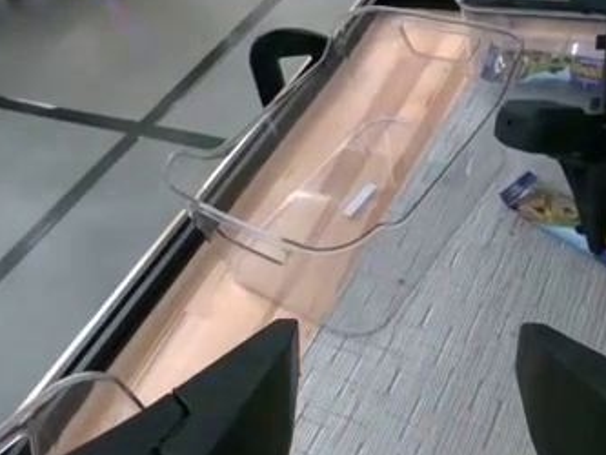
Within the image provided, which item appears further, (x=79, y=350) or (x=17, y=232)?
(x=17, y=232)

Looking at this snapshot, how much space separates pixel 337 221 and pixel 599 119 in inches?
8.87

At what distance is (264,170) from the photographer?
0.576m

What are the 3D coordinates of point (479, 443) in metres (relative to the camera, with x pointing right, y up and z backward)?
(0.106, -0.129, -0.339)

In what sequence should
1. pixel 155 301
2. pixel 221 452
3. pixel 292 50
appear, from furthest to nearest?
1. pixel 292 50
2. pixel 155 301
3. pixel 221 452

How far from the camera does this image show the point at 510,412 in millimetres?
347

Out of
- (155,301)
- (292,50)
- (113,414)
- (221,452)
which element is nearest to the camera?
(221,452)

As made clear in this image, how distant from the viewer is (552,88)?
556 mm

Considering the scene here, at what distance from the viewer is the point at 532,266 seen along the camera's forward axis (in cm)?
41.9

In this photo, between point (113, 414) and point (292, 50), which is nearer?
point (113, 414)

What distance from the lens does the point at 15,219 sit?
2.091 m

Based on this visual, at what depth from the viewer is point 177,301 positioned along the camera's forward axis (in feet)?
1.577

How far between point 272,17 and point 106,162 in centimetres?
109.2

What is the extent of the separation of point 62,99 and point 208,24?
74.3cm

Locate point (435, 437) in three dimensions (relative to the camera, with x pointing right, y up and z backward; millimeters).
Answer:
(81, -128, -348)

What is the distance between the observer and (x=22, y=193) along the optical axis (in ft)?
7.182

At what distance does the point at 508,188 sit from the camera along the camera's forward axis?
47.6 centimetres

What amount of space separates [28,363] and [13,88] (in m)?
1.626

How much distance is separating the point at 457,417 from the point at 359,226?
18.9 cm

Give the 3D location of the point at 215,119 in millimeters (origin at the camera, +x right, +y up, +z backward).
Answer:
(-320, 405, -2281)

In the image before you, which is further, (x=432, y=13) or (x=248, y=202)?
(x=432, y=13)

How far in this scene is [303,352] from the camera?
417 mm

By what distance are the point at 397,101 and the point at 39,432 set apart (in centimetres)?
43.3
